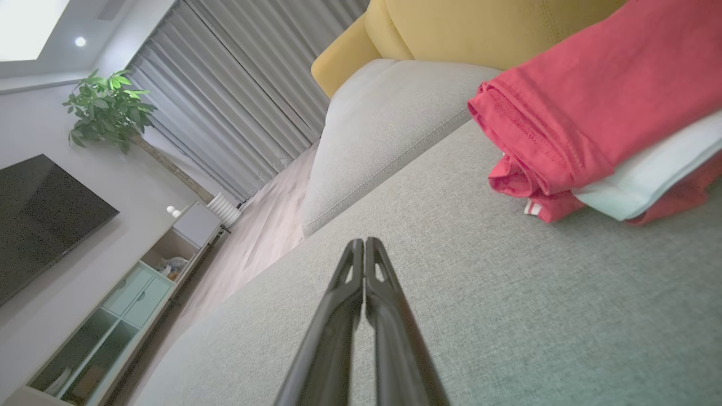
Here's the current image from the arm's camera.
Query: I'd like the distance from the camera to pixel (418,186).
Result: 310 mm
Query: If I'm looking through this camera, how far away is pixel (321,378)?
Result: 56 mm
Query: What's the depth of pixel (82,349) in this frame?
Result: 1679 mm
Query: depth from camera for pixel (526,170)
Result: 161 mm
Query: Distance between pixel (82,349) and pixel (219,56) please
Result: 3107 mm
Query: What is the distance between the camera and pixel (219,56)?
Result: 3142 mm
